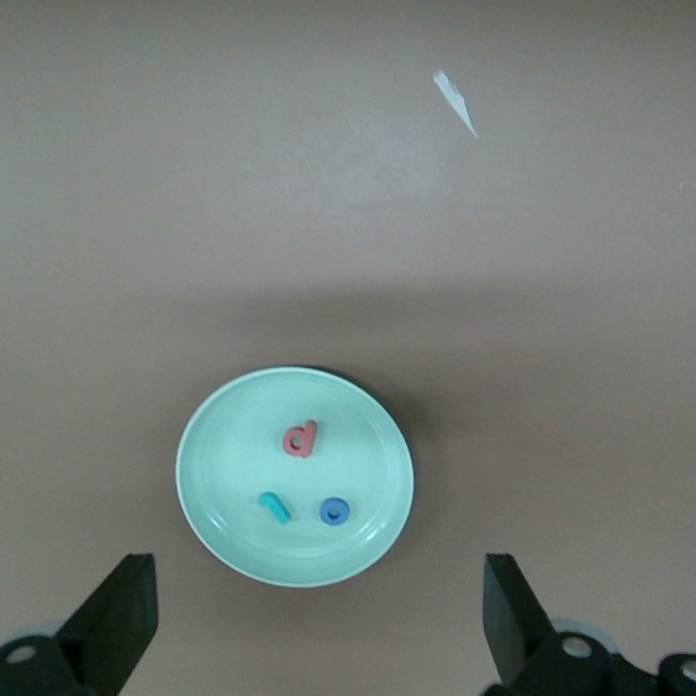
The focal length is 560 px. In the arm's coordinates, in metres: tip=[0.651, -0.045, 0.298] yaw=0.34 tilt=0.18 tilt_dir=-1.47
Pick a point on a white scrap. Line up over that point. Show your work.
White scrap: pixel (441, 79)
Where the gripper would land: (360, 331)
Gap right in the picture ~ 0.063 m
Gap up in the picture ~ 0.192 m
Picture right, in the arm's axes = (cos(yaw), sin(yaw)) = (cos(0.34), sin(0.34)) = (0.943, 0.333)
Picture up, in the arm's axes = (-sin(yaw), cos(yaw)) = (-0.333, 0.943)
Move = gap right * picture right + gap up * picture up = 0.063 * (0.943, 0.333) + 0.192 * (-0.333, 0.943) = (-0.005, 0.202) m
Target = tip + move = (0.651, -0.045) + (-0.005, 0.202) = (0.646, 0.157) m
Distance to move = sqrt((-0.005)**2 + 0.202**2) = 0.202 m
Lined up already (within 0.02 m)? 0.202 >= 0.02, so no
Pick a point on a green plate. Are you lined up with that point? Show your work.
Green plate: pixel (234, 460)
Where the gripper would land: (360, 331)
Gap right in the picture ~ -0.111 m
Gap up in the picture ~ -0.112 m
Picture right, in the arm's axes = (cos(yaw), sin(yaw)) = (cos(0.34), sin(0.34)) = (0.943, 0.333)
Picture up, in the arm's axes = (-sin(yaw), cos(yaw)) = (-0.333, 0.943)
Move = gap right * picture right + gap up * picture up = -0.111 * (0.943, 0.333) + (-0.112) * (-0.333, 0.943) = (-0.067, -0.143) m
Target = tip + move = (0.651, -0.045) + (-0.067, -0.143) = (0.584, -0.188) m
Distance to move = sqrt((-0.067)**2 + (-0.143)**2) = 0.158 m
Lined up (within 0.02 m)? 0.158 >= 0.02, so no
